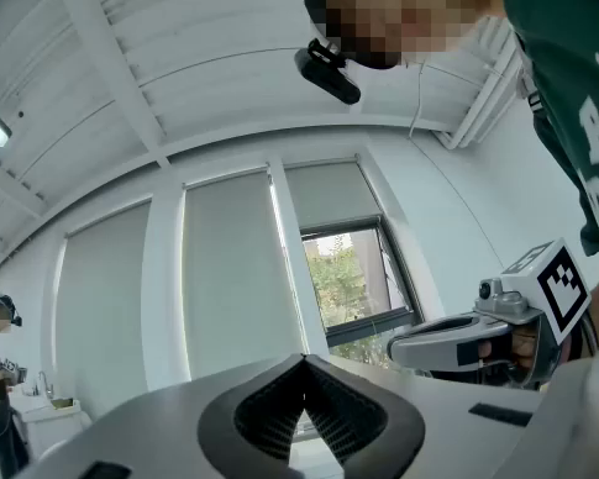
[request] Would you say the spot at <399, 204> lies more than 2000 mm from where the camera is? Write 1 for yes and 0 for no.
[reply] 0
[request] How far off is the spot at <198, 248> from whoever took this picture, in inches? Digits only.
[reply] 50.1
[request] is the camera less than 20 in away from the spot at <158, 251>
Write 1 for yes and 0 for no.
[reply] 0
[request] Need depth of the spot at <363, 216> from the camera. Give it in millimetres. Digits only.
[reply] 1415
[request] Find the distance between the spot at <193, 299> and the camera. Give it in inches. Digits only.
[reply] 43.6
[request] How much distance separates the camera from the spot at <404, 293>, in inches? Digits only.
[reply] 47.1
